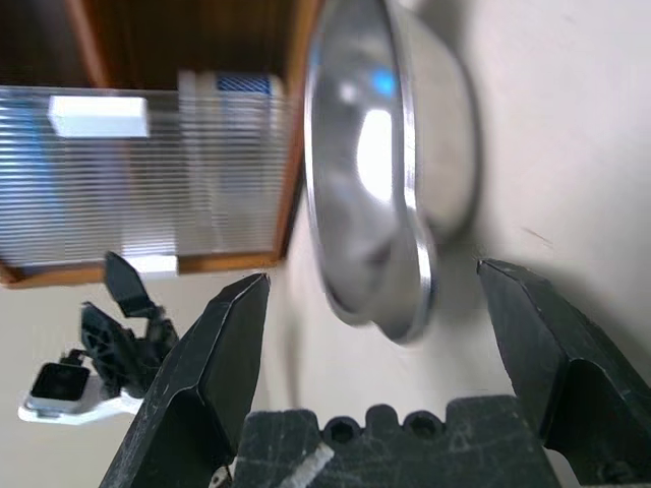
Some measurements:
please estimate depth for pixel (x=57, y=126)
Maybe 300 mm.

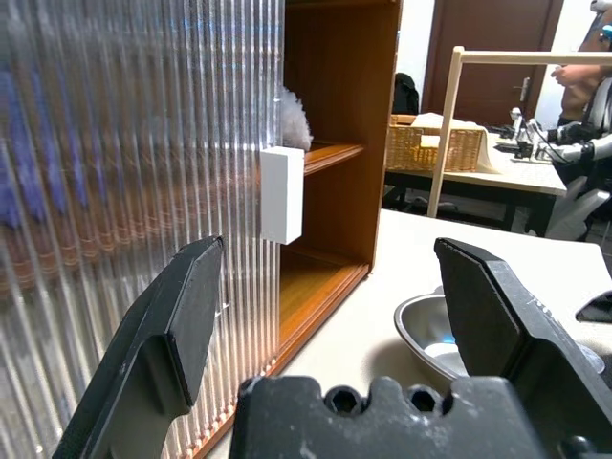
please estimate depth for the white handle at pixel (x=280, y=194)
Maybe 213 mm.

